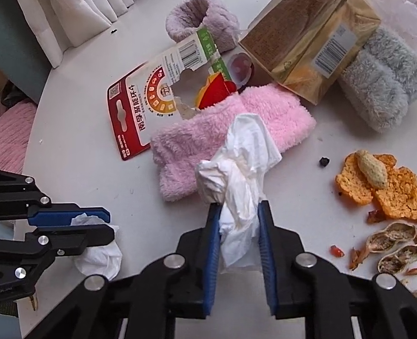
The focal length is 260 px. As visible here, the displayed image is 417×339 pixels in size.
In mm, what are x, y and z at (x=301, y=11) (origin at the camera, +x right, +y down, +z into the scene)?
(61, -106, 143)

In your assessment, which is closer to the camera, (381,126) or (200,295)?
(200,295)

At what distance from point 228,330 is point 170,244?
6.9 cm

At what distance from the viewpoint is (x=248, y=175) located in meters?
0.117

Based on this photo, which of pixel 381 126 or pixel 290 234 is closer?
pixel 290 234

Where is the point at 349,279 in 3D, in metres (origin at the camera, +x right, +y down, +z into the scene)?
(0.044, 0.036, 0.069)

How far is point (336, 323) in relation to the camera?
0.051 m

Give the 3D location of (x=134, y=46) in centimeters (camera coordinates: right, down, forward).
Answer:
(-10.6, -16.7, 32.2)

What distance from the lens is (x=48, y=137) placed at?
318 millimetres

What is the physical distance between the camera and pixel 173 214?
0.595 ft

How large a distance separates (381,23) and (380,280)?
0.151 m

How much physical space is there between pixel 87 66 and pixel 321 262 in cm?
42.2

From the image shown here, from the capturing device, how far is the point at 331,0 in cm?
12.1

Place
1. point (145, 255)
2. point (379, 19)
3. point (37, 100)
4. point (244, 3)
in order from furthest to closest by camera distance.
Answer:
point (37, 100) > point (244, 3) > point (145, 255) > point (379, 19)

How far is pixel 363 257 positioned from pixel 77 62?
1.593 feet

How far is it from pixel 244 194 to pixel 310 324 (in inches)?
2.50

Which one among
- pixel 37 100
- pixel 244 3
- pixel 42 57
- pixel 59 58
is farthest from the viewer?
pixel 37 100

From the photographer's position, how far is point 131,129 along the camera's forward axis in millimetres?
222

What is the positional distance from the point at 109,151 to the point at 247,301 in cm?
18.2

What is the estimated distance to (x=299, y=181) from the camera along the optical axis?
0.154m

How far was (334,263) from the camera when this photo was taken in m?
0.125

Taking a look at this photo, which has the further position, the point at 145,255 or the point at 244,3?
the point at 244,3

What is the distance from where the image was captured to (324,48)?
0.130 m
